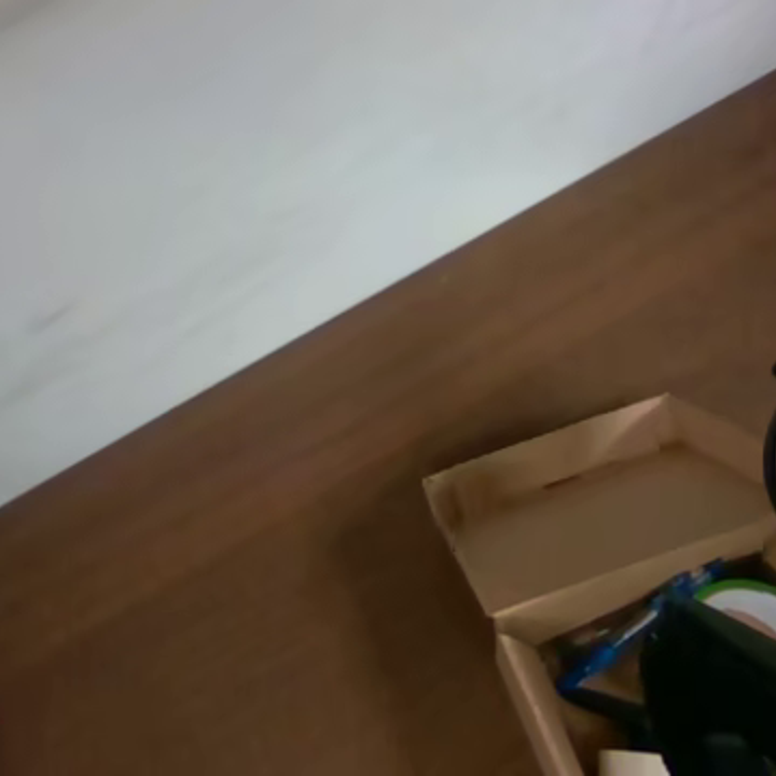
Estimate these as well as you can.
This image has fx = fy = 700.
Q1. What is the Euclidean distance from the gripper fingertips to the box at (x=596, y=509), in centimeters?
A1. about 45.0 cm

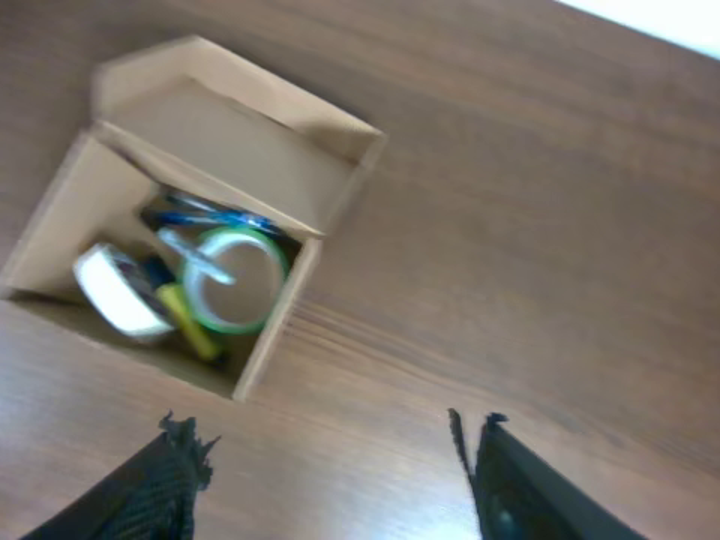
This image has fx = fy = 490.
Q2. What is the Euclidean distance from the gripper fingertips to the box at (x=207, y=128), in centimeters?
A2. about 37.5 cm

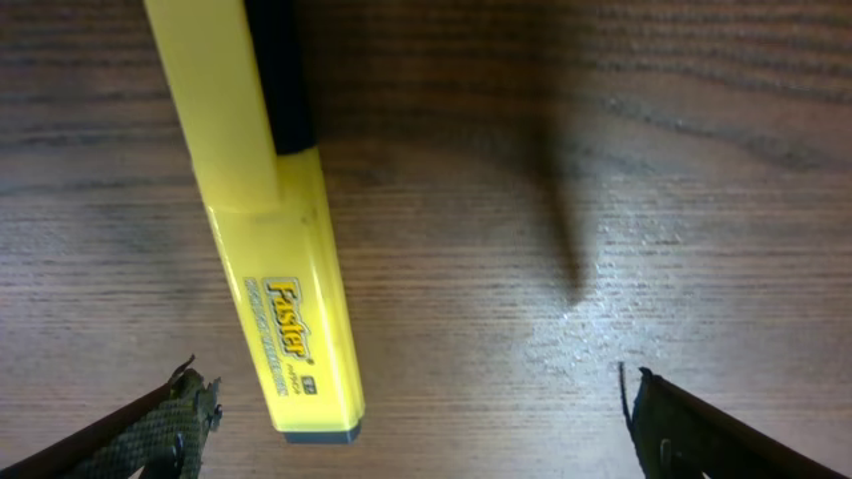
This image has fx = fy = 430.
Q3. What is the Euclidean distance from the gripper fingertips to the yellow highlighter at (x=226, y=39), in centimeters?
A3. about 7.8 cm

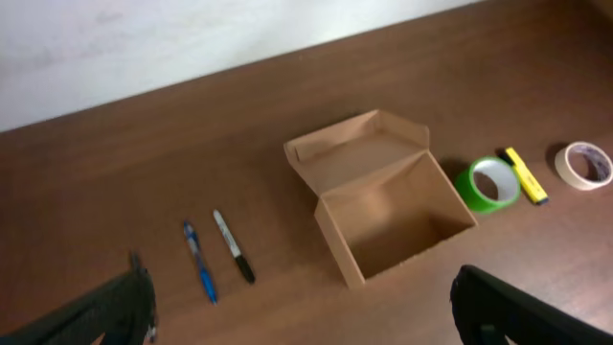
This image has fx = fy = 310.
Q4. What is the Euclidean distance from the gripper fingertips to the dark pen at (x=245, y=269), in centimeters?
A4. about 42.8 cm

